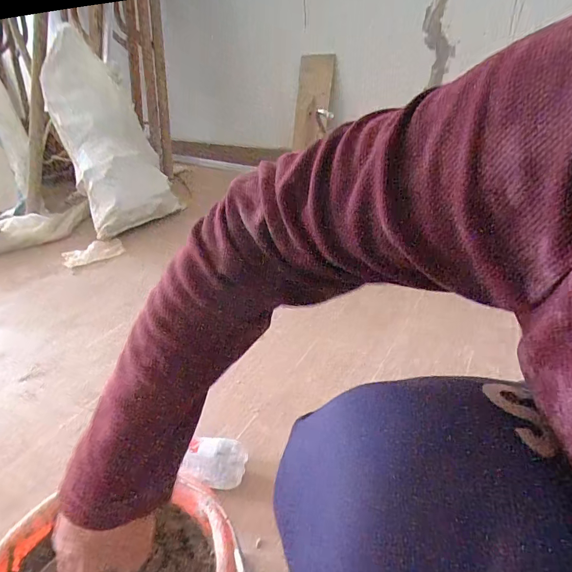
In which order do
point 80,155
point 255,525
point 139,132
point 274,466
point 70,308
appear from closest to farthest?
1. point 255,525
2. point 274,466
3. point 70,308
4. point 80,155
5. point 139,132

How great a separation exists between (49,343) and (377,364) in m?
0.699

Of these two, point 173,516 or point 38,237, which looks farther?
point 38,237

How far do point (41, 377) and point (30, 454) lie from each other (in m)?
0.176

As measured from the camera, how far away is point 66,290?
0.992 metres

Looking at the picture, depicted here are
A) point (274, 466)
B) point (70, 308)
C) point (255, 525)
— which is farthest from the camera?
point (70, 308)

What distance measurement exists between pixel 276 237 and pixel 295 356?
0.528m

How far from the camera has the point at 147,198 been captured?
4.073ft

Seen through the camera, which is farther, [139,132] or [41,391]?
[139,132]

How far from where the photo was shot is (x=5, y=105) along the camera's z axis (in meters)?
1.189

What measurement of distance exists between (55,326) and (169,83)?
0.886 m

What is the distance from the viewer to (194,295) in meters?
0.268

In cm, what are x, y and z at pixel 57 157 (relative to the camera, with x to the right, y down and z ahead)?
(-84.5, -47.7, 144.4)

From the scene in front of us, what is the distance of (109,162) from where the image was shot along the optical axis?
114.2 centimetres

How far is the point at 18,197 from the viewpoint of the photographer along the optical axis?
1.249 m

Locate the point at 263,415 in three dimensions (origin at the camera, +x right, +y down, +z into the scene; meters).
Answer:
(-0.039, 0.226, 0.679)

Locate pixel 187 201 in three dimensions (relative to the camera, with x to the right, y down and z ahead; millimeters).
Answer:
(-333, -285, 1315)

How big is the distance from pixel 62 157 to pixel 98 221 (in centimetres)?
46.4

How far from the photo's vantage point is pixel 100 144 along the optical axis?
3.668 ft

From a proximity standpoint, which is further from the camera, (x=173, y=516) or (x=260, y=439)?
(x=260, y=439)

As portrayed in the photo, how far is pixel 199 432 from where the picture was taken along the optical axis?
25.55 inches

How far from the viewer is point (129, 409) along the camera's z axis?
0.275 m

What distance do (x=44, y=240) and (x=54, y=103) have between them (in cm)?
39.2
